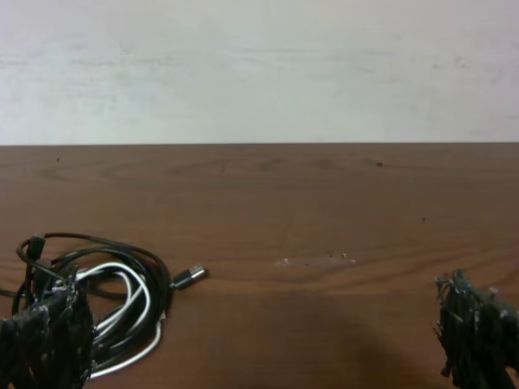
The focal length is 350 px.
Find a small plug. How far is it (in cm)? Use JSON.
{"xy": [189, 276], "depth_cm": 32.8}
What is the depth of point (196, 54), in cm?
53.7
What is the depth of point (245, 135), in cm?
60.2
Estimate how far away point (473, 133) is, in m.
0.597
